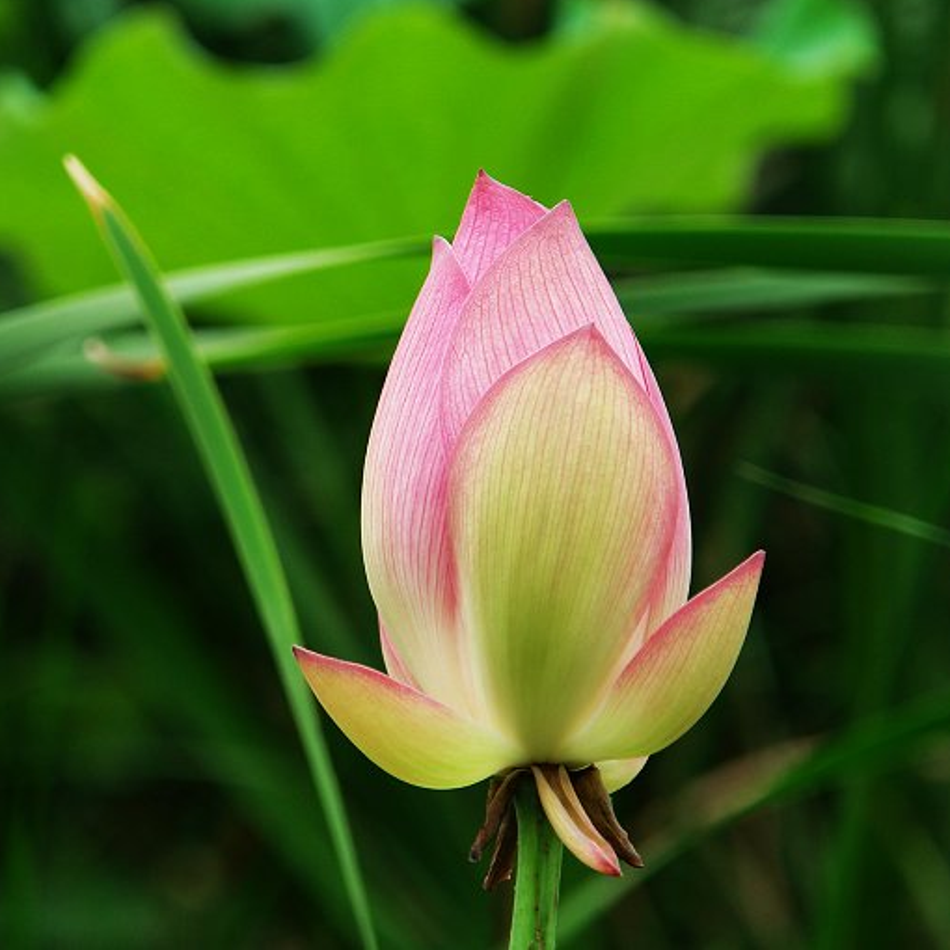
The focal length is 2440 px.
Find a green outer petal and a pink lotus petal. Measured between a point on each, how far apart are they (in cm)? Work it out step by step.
Green outer petal: pixel (559, 531), depth ≈ 41.2 cm
Pink lotus petal: pixel (418, 496), depth ≈ 42.8 cm
Offset in the image plane ≈ 2.4 cm
Depth offset = 42.8 - 41.2 = 1.6 cm
Straight-line distance = sqrt(offset in the image plane^2 + depth offset^2) = sqrt(2.4^2 + 1.6^2) = 2.9 cm
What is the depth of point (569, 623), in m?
0.417
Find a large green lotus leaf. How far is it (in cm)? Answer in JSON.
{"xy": [356, 148], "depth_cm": 116.9}
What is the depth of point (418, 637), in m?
0.435
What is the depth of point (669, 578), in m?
0.425
